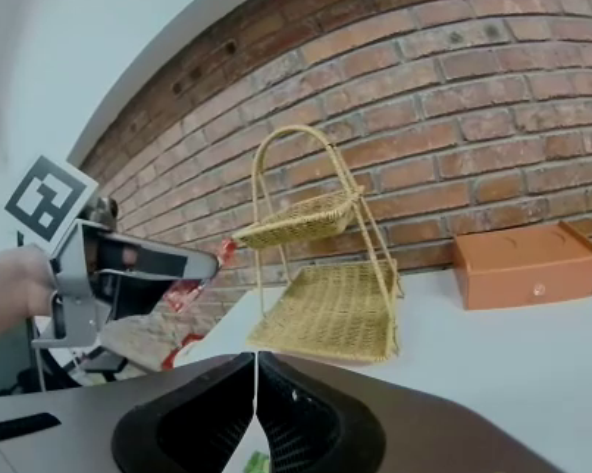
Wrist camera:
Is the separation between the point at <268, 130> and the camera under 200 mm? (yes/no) no
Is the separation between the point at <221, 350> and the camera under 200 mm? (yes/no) no
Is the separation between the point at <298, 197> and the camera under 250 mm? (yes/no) no
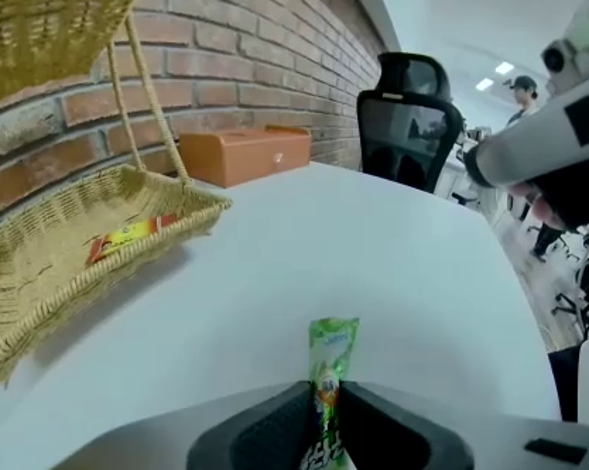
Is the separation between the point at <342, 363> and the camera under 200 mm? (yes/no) yes
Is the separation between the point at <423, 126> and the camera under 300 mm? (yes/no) no
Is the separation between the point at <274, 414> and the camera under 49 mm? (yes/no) no
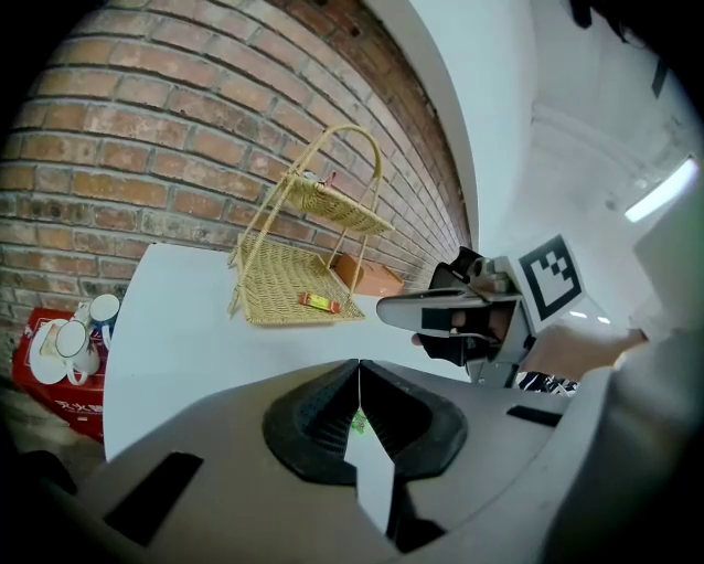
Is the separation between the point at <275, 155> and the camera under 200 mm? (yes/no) no
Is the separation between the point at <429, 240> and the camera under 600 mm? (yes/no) no
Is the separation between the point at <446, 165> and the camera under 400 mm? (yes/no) no
